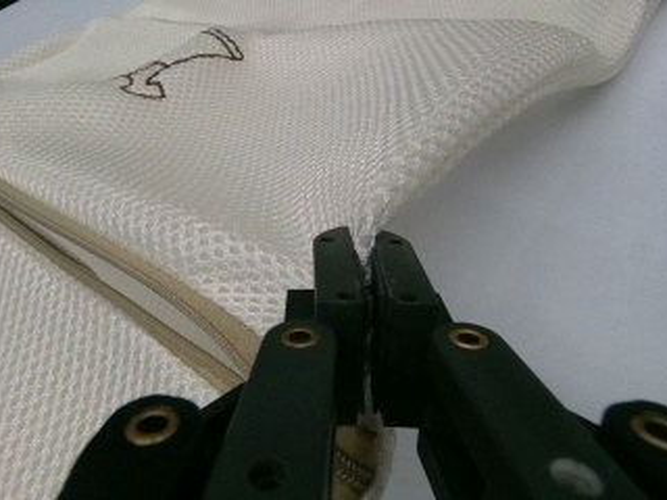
Which of these two is further from the camera: the point at (103, 159), the point at (586, 92)?
the point at (586, 92)
closer one? the point at (149, 53) / the point at (665, 103)
the point at (665, 103)
Can you tell how far the point at (178, 298) is from the camera?
0.132 m
Where along the depth axis is the point at (326, 119), counting from the camera?
0.209 m
I'm wondering how far the point at (86, 184) is from the point at (665, 103).
0.264 m
Camera distance of the point at (86, 184)?
0.172 m
